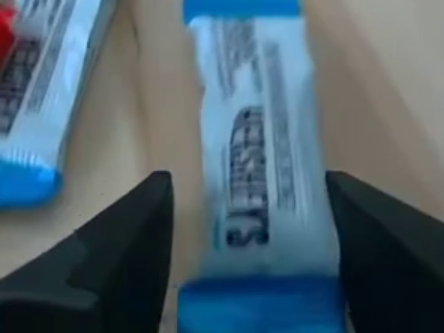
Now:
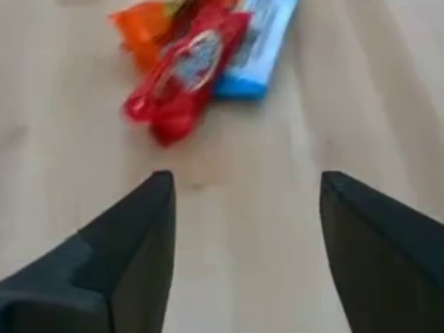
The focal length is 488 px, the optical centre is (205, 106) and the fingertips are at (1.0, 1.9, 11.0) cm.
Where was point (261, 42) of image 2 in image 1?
[47, 67]
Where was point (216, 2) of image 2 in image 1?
out of view
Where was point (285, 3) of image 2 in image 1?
out of view
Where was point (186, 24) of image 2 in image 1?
out of view
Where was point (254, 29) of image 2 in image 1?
[30, 39]
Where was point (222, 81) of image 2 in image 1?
out of view
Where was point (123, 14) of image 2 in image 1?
out of view
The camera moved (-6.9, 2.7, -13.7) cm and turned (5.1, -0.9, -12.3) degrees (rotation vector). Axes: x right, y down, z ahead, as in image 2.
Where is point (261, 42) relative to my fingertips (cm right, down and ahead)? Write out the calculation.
Same point in image 1: (47, 67)
Lens distortion: small
Without the rotation = (47, 67) rotated by (-5.1, 0.9, 12.3) degrees = (63, 79)
Disparity in x = 63 − 261 = -198 px
Pixels from centre = 63 − 205 = -142 px
Depth = (focal length × move right − pixels from centre × move ahead) ÷ disparity = (488 × (-6.9) − (-142) × (-13.7)) ÷ (-198) = (-3367.2 − 1945.4) ÷ (-198) = -5312.6 ÷ (-198) = 26.8 cm
Right of the camera = (x − centre x) × depth ÷ focal length = (261 − 205) × 26.8 ÷ 488 = 3.1 cm
Down from the camera = (y − centre y) × depth ÷ focal length = (42 − 106) × 26.8 ÷ 488 = -3.5 cm
From the fingertips = (right, down, depth) − fingertips = (3.1, -3.5, 26.8) − (1.0, 1.9, 11.0) = (2.1, -5.4, 15.8) cm
Is that point where the fingertips would close? no
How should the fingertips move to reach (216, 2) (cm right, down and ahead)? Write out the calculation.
Same point in image 1: out of view, so can't triangulate
Depth by eye ≈ 27.1 cm
Right of the camera = (x − centre x) × depth ÷ focal length = (216 − 205) × 27.1 ÷ 488 = 0.6 cm
Down from the camera = (y − centre y) × depth ÷ focal length = (2 − 106) × 27.1 ÷ 488 = -5.8 cm
From the fingertips = (right, down, depth) − fingertips = (0.6, -5.8, 27.1) − (1.0, 1.9, 11.0) = (-0.4, -7.7, 16.1) cm
Is that point where the fingertips would close? no
